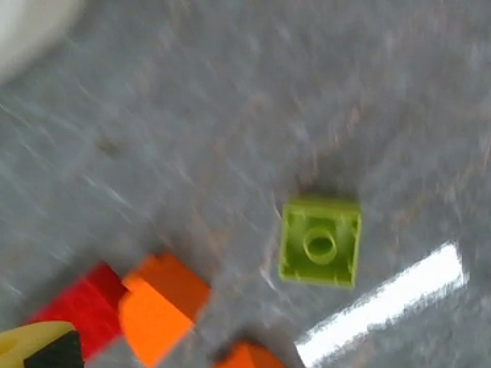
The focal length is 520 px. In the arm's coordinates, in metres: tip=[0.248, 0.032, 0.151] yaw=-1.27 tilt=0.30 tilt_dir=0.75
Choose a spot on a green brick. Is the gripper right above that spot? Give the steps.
Green brick: at (321, 231)
Going straight down, the gripper lands at: (341, 173)
Error right in the image ≈ -0.007 m
Error up in the image ≈ -0.021 m
Image right, in the arm's axes = (cos(yaw), sin(yaw)) = (cos(-1.27), sin(-1.27)) = (0.296, -0.955)
Image up, in the arm's axes = (-sin(yaw), cos(yaw)) = (0.955, 0.296)
Move = error right · image right + error up · image up = -0.007 · (0.296, -0.955) + (-0.021) · (0.955, 0.296) = (-0.022, 0.000) m
Target = tip + move = (0.248, 0.032) + (-0.022, 0.000) = (0.226, 0.032) m
Length of the move = √((-0.022)² + 0.000²) = 0.022 m
Lined up (within 0.02 m)? 0.022 ≥ 0.02, so no
